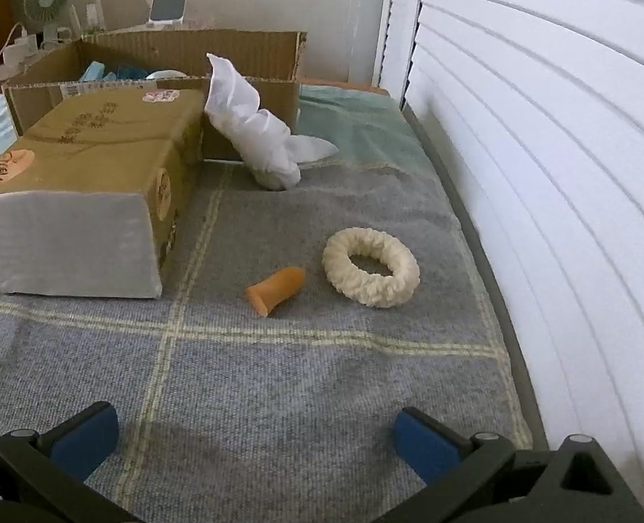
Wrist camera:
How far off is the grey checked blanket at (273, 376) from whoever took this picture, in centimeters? The camera is 16.2 cm from the grey checked blanket at (273, 376).
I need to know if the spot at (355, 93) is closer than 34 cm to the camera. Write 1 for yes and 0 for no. 0
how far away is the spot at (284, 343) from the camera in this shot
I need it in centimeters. I'd say 17.4 cm.
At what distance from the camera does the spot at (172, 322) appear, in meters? It's roughly 0.177 m from the lens.
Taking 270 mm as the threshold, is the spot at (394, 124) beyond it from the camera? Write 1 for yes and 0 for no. 1
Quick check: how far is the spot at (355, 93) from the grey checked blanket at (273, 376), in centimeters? Looks like 36.1 cm.
